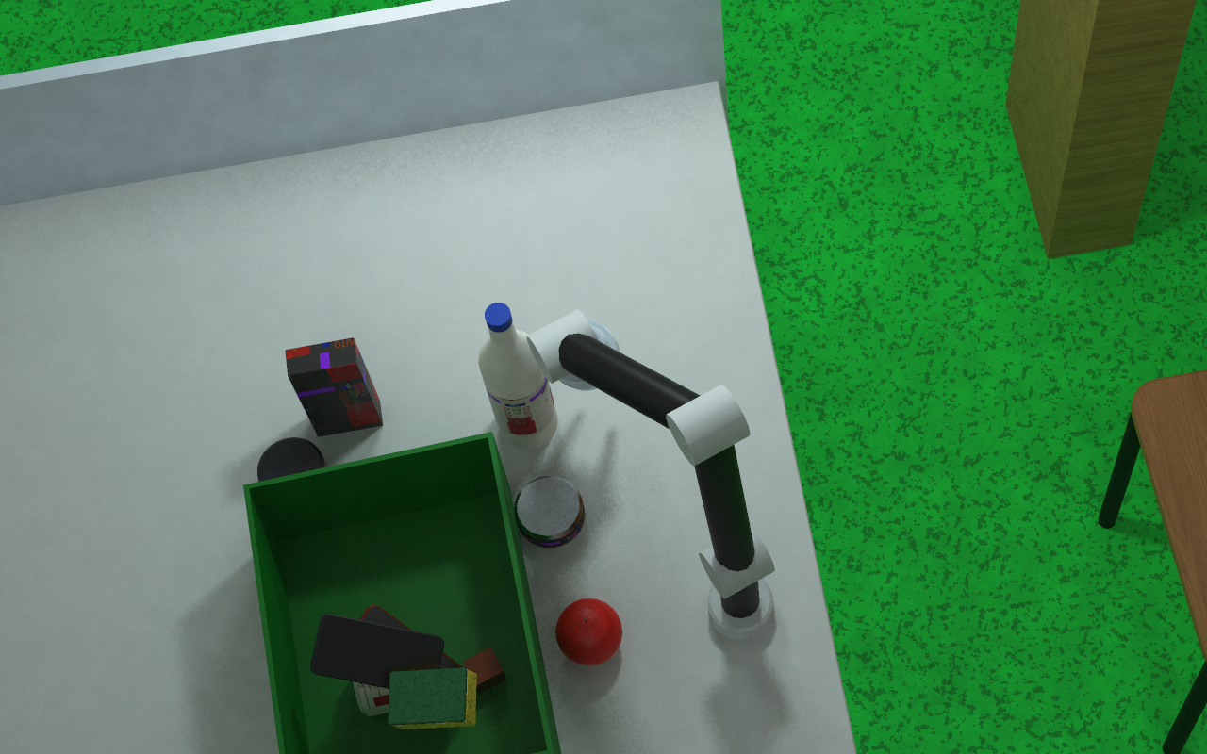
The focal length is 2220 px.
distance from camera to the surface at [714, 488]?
234 cm
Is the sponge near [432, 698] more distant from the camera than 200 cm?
yes
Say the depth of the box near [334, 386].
270 cm
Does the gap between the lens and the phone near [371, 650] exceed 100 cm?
yes
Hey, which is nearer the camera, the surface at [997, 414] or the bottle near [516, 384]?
the bottle near [516, 384]
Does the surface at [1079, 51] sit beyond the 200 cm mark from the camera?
yes
